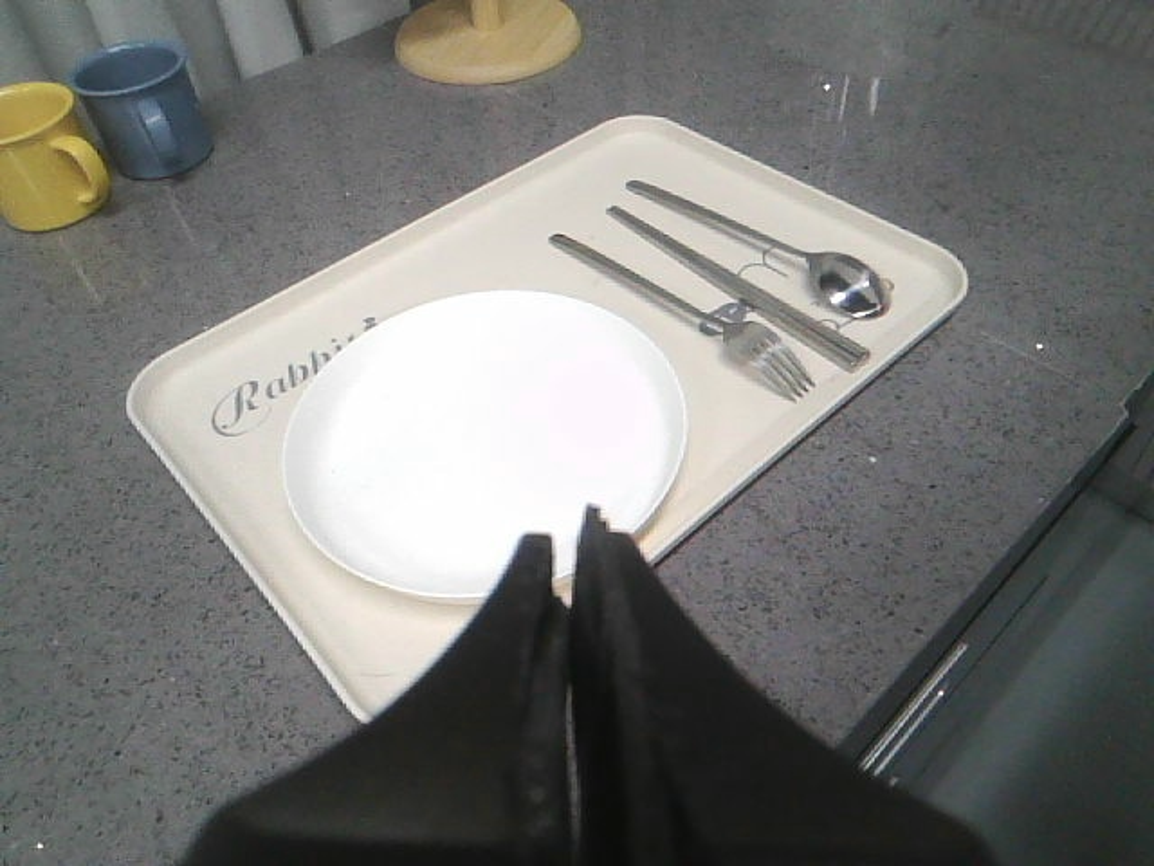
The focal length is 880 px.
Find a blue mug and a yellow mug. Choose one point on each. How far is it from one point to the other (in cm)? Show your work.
Blue mug: pixel (134, 85), depth ~ 60.5 cm
Yellow mug: pixel (54, 175), depth ~ 55.2 cm
Gap across the image ~ 7.7 cm
Depth gap = 60.5 - 55.2 = 5.3 cm
Total distance = sqrt(gap across the image**2 + depth gap**2) = sqrt(7.7**2 + 5.3**2) = 9.3 cm
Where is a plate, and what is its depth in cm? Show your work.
Position in the image: (482, 415)
Edges: (287, 494), (679, 392)
Apparent size = sqrt((679 - 287)**2 + (494 - 392)**2) = 405 px
Actual size ~ 18.0 cm
Distance from the camera = focal length * actual size / apparent size = 880 * 18.0 / 405 = 39.1 cm
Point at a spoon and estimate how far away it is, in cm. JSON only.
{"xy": [842, 280], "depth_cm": 47.7}
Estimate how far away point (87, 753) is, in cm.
33.0
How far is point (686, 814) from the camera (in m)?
0.06
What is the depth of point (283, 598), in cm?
36.2
